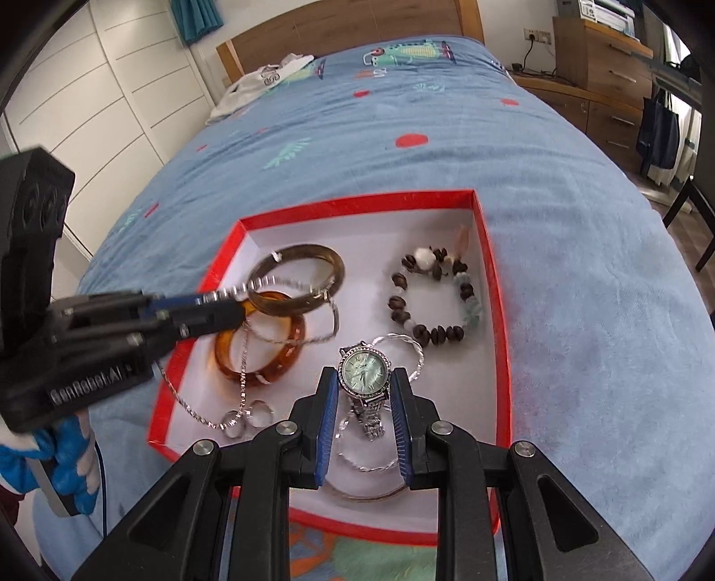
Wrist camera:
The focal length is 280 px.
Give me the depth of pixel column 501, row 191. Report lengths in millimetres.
210 mm.
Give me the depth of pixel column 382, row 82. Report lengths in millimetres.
600 mm.
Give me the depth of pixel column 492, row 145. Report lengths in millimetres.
268 mm.
